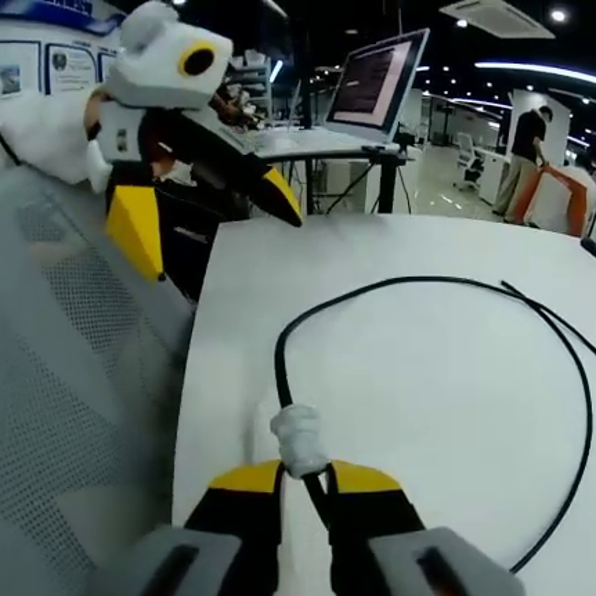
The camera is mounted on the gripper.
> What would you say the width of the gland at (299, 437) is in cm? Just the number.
1.9
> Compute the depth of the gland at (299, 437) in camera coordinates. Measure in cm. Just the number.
12.2
